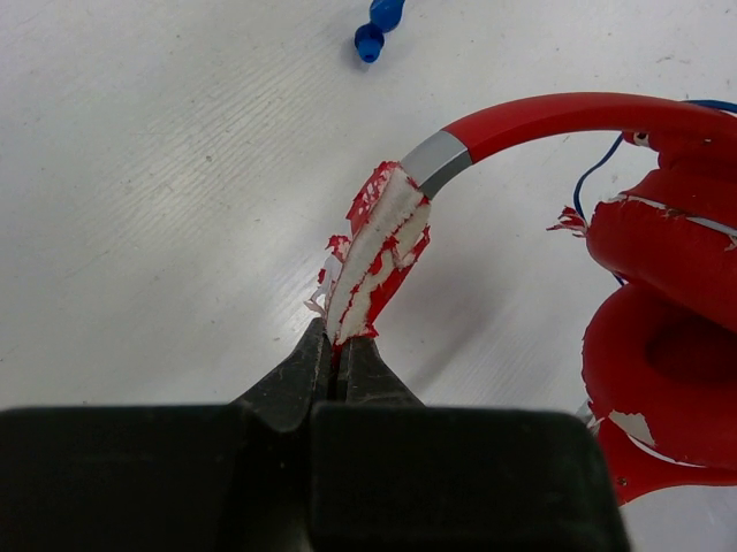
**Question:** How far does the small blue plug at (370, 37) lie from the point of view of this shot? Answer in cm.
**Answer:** 23.9 cm

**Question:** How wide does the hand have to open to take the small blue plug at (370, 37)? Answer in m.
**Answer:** 0.016 m

